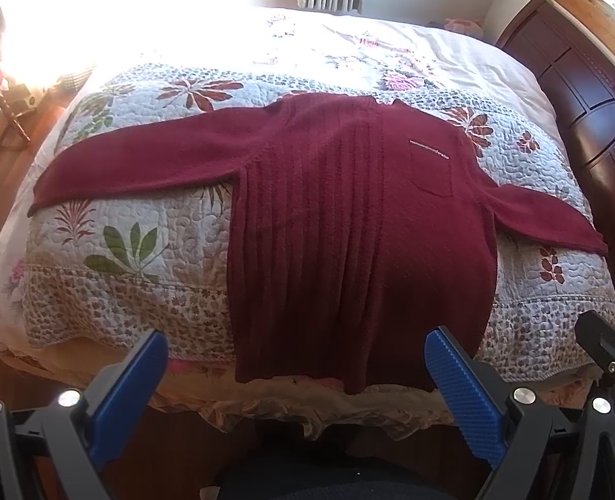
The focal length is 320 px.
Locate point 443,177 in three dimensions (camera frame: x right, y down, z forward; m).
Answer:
(0.245, -0.128, 0.524)

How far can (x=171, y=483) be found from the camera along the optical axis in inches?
32.95

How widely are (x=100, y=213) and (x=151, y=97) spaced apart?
26.8 cm

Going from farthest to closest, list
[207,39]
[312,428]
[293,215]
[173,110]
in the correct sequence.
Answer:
[207,39]
[312,428]
[173,110]
[293,215]

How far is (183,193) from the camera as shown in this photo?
482mm

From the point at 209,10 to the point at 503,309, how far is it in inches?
67.75

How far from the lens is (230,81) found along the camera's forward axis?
23.54 inches

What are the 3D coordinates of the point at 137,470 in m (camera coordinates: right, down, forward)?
(-0.610, 0.817, 0.835)

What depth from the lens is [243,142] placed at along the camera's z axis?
0.52 metres

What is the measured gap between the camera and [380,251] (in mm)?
450

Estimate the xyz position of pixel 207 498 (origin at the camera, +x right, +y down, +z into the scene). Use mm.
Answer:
(-234, 605, 569)

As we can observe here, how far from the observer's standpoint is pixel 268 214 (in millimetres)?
459

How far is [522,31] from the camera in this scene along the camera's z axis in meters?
1.14

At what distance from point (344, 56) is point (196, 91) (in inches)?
30.29

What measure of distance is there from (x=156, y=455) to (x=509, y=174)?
1.39 m

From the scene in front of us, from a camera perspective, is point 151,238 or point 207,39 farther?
point 207,39

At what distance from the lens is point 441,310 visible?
47.3cm

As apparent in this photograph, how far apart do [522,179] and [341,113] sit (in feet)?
1.54

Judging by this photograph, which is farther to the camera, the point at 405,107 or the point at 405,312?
the point at 405,107

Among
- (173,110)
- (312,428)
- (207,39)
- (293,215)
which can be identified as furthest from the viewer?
(207,39)

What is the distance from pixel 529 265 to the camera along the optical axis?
1.841 ft

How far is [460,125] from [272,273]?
0.53 m
